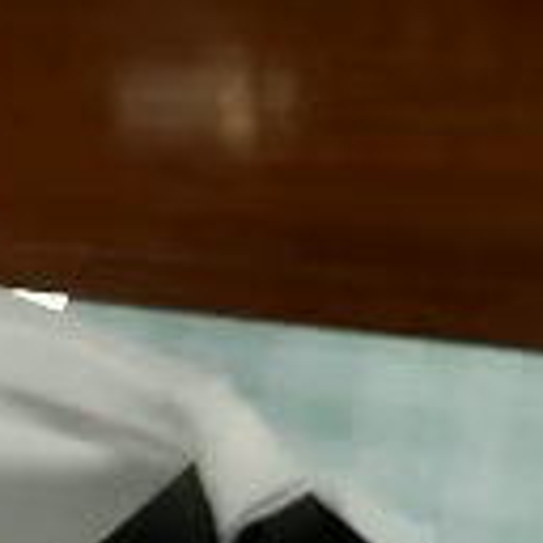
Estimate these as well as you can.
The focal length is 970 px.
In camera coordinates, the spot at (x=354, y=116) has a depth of 34.5in.
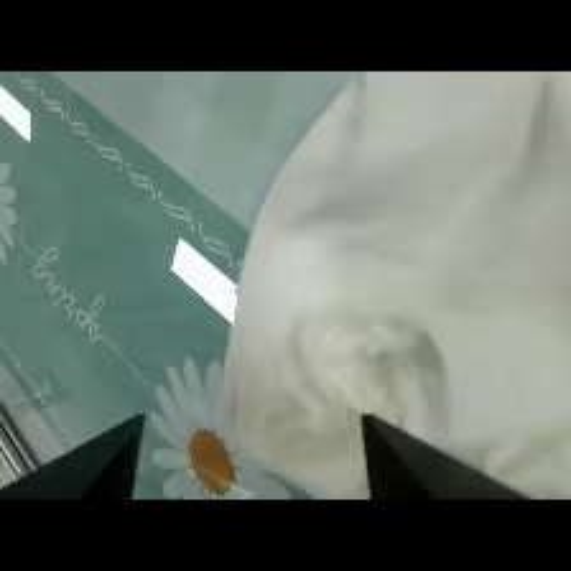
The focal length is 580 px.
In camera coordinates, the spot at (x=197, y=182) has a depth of 13.0in.
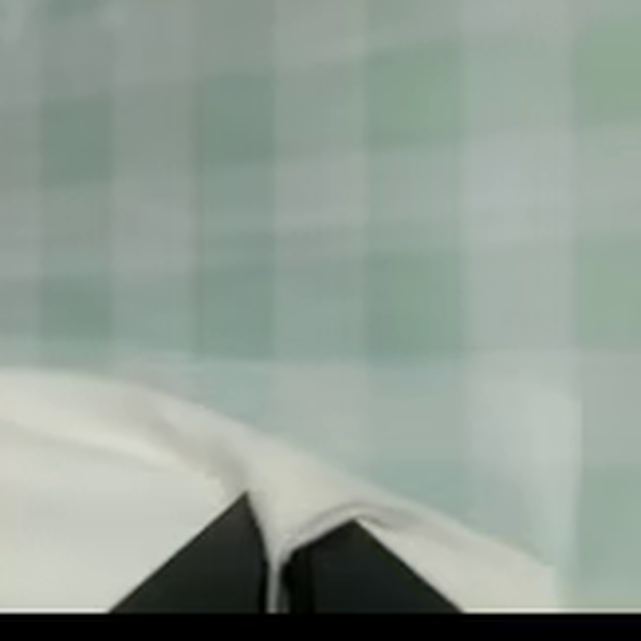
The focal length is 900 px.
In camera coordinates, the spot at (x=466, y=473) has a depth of 13.6in.
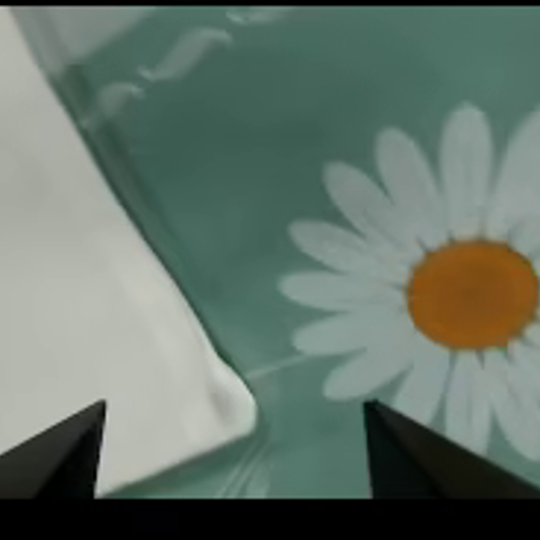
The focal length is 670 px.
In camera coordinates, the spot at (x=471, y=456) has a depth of 6.1in.
